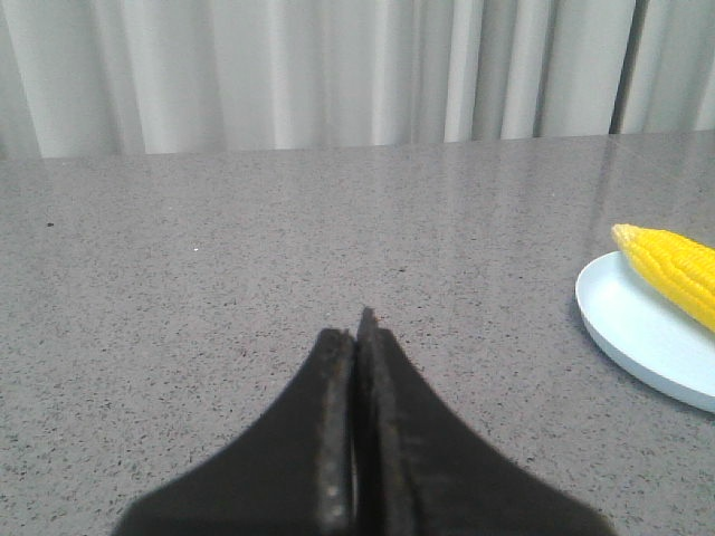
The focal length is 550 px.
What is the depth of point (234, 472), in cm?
6.6
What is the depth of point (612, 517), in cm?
26.4
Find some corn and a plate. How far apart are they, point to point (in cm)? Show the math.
Corn: at (671, 261), depth ~ 39.2 cm
Plate: at (637, 326), depth ~ 39.0 cm
Gap in the image plane ~ 5.2 cm
Depth gap = 39.2 - 39.0 = 0.2 cm
Straight-line distance = sqrt(gap in the image plane**2 + depth gap**2) = sqrt(5.2**2 + 0.2**2) = 5.2 cm
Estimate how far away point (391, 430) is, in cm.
7.9
